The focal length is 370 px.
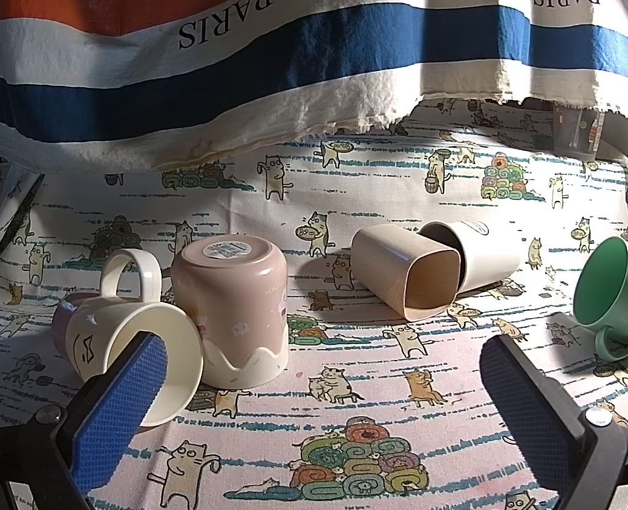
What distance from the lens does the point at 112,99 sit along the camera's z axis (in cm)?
33.2

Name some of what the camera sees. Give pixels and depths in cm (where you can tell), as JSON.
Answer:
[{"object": "beige square cup", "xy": [408, 271]}, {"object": "cream mug", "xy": [178, 352], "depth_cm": 23.8}, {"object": "white cup", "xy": [480, 253], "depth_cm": 35.4}, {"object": "pink cup", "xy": [235, 308], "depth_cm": 22.9}]

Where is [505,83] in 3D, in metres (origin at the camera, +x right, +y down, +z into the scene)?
(0.209, -0.183, 0.336)

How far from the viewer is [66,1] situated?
0.944ft

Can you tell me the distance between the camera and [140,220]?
0.410m

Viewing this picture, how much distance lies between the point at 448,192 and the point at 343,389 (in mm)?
292

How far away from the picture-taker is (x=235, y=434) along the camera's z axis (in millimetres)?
212

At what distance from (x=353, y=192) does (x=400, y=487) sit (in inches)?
12.87

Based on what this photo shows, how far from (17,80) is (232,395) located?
385 millimetres

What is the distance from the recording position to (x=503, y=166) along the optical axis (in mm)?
432

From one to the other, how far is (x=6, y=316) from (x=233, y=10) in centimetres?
41.3

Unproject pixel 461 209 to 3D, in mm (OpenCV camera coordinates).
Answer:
(188, -56, 446)

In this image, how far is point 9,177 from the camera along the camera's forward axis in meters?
0.346

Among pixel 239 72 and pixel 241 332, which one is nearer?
pixel 241 332

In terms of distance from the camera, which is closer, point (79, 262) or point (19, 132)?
point (19, 132)

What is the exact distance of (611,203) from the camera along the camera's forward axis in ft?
1.489

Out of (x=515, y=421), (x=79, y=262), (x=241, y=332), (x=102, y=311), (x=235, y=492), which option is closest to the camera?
(x=515, y=421)

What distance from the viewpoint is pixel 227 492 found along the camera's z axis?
0.169m
